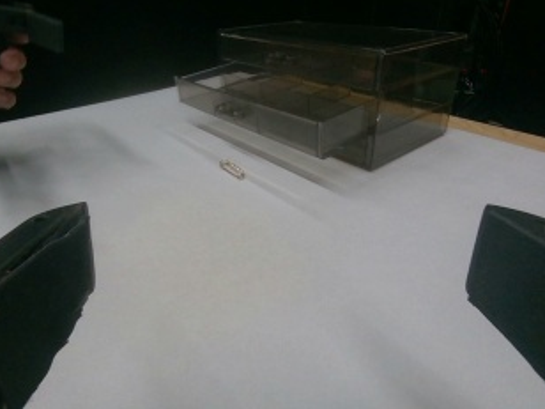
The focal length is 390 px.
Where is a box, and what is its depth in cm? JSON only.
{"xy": [338, 89], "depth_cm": 34.4}
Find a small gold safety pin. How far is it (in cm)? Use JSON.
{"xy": [229, 165], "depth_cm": 37.5}
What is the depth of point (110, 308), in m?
0.220
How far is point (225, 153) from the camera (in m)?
0.403
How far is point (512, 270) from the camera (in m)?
0.069
